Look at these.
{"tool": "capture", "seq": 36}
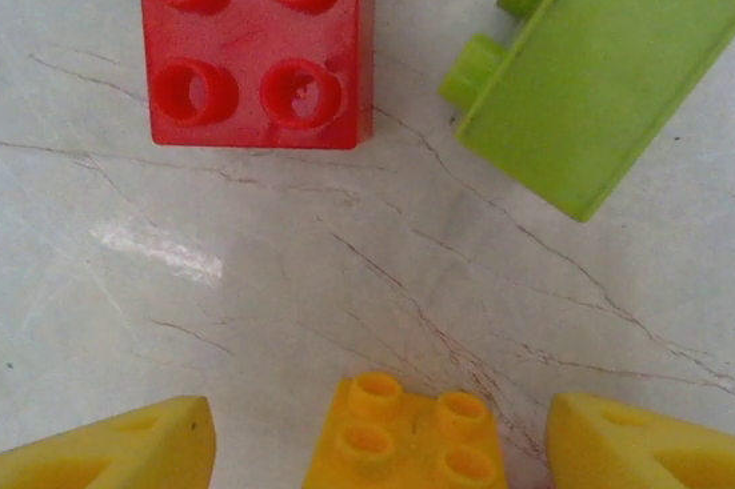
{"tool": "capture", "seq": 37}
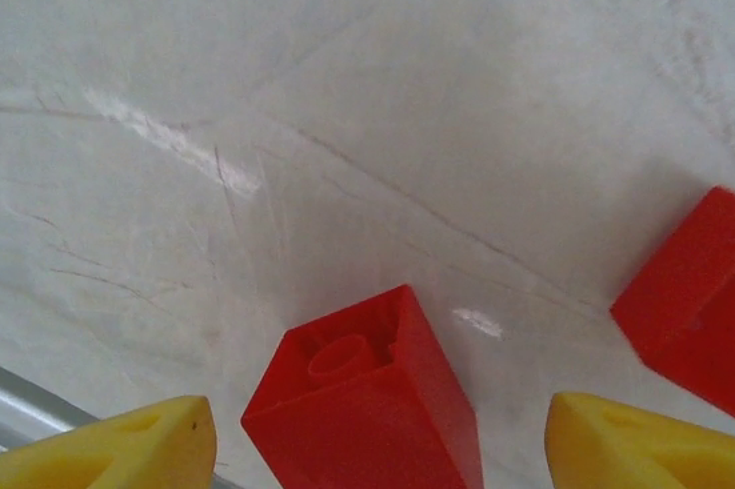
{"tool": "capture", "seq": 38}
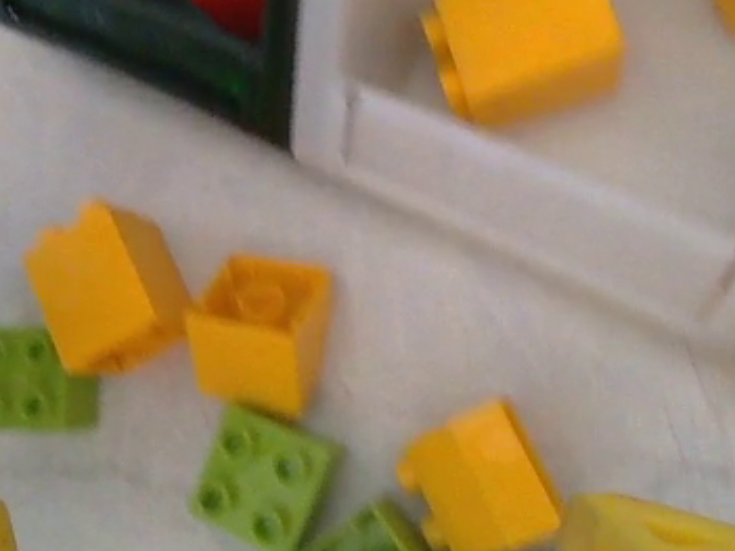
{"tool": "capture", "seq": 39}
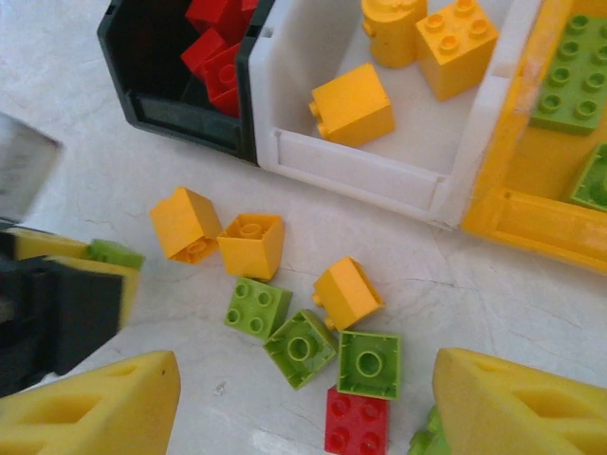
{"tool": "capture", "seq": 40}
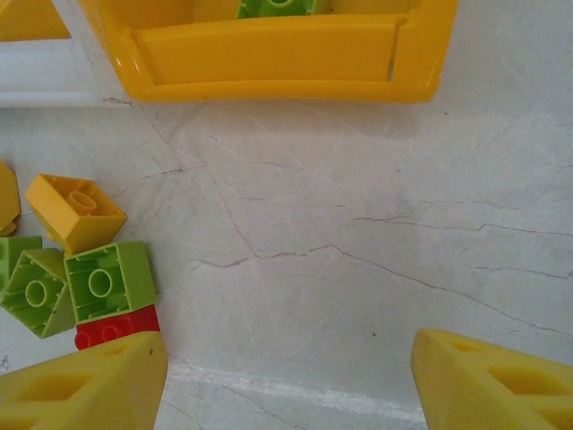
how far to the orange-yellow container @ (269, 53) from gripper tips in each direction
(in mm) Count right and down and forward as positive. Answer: (-6, -70, 65)
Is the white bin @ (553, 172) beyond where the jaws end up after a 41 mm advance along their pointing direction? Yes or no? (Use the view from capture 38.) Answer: Yes.
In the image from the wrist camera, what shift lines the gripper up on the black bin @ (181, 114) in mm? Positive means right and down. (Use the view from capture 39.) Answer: (-81, -32)
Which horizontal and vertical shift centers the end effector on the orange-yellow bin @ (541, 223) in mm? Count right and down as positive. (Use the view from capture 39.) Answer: (105, -3)
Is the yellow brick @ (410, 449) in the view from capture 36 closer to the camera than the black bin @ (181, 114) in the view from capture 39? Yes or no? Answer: Yes.
